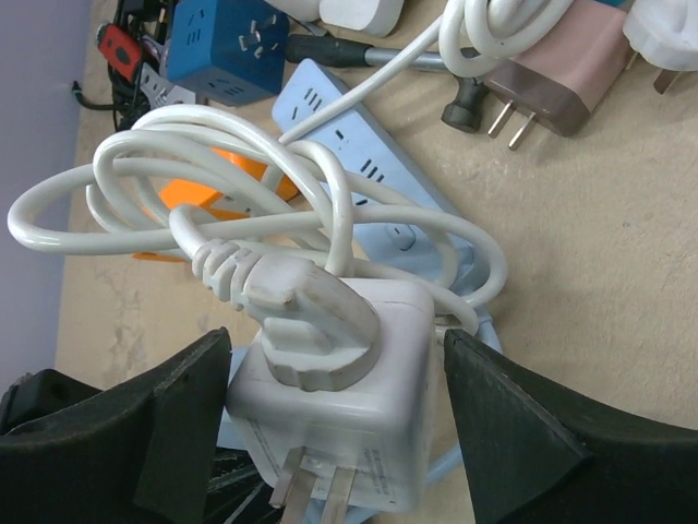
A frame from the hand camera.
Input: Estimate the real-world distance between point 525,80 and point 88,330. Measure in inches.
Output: 20.2in
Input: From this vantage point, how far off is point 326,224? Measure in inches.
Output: 6.2in
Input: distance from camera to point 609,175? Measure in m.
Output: 0.192m
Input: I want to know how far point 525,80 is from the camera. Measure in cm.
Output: 19.3cm
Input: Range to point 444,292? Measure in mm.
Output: 164mm
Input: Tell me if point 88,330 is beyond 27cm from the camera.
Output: yes
